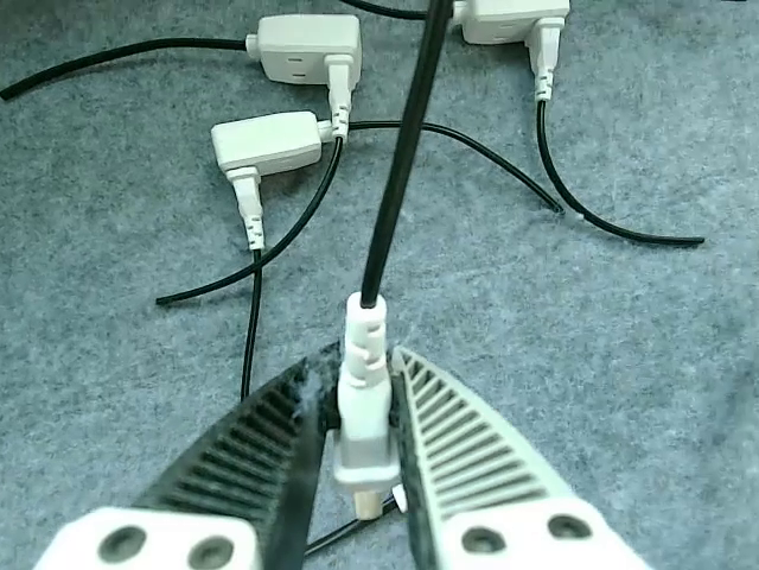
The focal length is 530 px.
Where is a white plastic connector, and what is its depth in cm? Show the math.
Location: (368, 466)
Edge pixels: (338, 406), (389, 406)
Span in pixels = 389 - 338 = 51 px
Physical span ~ 1.1 cm
Depth = focal length * physical span / span in pixels = 530 * 1.1 / 51 = 11.4 cm
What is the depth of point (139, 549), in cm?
7.2
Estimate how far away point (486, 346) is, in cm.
26.8
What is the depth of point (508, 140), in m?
0.284
